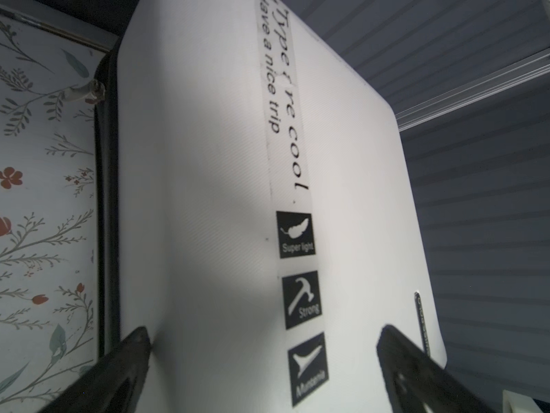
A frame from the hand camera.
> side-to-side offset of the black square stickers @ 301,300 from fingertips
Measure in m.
0.019 to the right
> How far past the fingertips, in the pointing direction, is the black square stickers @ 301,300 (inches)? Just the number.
0.7
